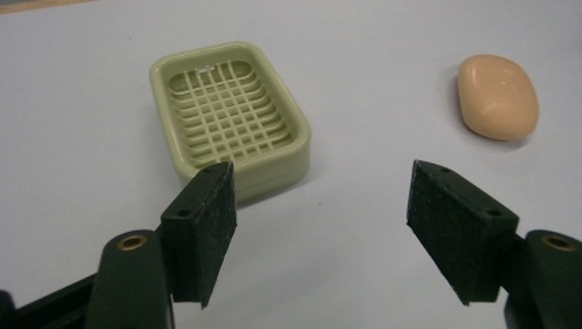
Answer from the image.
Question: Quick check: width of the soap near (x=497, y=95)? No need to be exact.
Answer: 0.06 metres

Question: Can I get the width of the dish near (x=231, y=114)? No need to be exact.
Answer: 0.08 metres

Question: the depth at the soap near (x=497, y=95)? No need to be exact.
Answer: 0.22 metres

